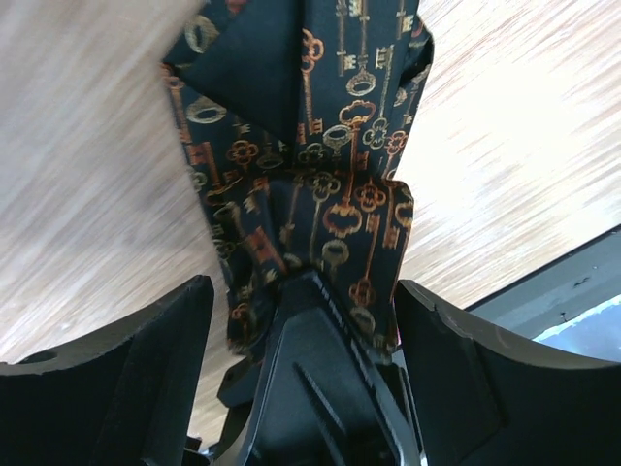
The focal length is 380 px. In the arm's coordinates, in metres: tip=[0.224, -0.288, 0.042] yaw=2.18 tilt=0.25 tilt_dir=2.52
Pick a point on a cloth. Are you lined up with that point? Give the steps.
Cloth: at (294, 92)
Spot straight below the gripper: (302, 281)
Offset right in the image: about 0.003 m
Offset up in the image: about 0.065 m
Image right, in the arm's axes = (cos(yaw), sin(yaw)) = (cos(2.18), sin(2.18)) = (-0.572, 0.820)
Image up, in the arm's axes = (-sin(yaw), cos(yaw)) = (-0.820, -0.572)
Move = offset right * image right + offset up * image up = 0.003 * (-0.572, 0.820) + 0.065 * (-0.820, -0.572) = (-0.055, -0.035) m
New position = tip + move = (0.224, -0.288) + (-0.055, -0.035) = (0.169, -0.323) m
Length of the move = sqrt((-0.055)^2 + (-0.035)^2) = 0.065 m
Lined up (within 0.02 m)? 0.065 >= 0.02, so no
